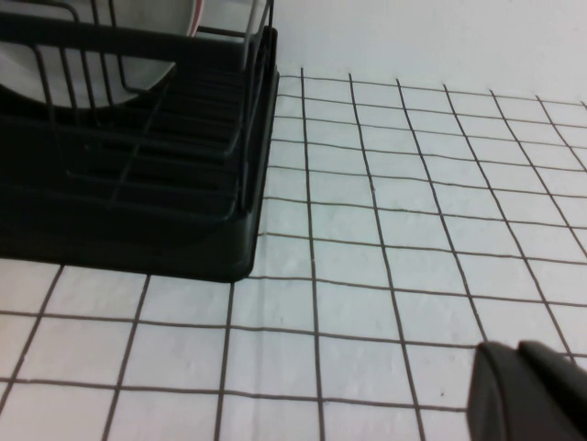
depth of the gridded table at (385, 277)
Report lengths in mm. -> 382
Quick one: depth of the point at (526, 120)? Report lengths in mm. -> 590
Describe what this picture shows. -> A black dish rack with a white dish in it sits on a white surface marked with a grid of dark lines, with part of a dark gripper visible in the bottom right corner.
Now determine: the point at (436, 416) or the point at (506, 136), which is farther from the camera? -> point at (506, 136)
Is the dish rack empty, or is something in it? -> The rack is not empty, as a white, rounded dish is standing in it.
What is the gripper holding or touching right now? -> The gripper does not appear to be holding or touching anything.
Let me know the depth of the point at (345, 83). Report lengths in mm. -> 598
